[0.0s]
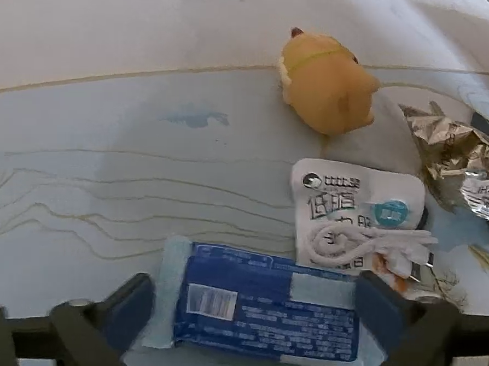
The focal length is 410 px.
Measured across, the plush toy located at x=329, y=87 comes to 48 millimetres.
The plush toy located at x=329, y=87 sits 215 millimetres from the camera.
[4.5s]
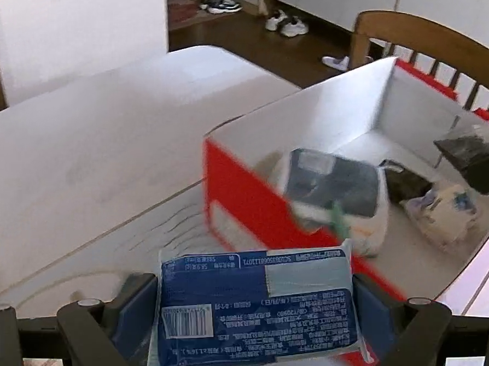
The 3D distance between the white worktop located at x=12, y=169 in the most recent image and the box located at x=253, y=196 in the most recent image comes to 312 millimetres.
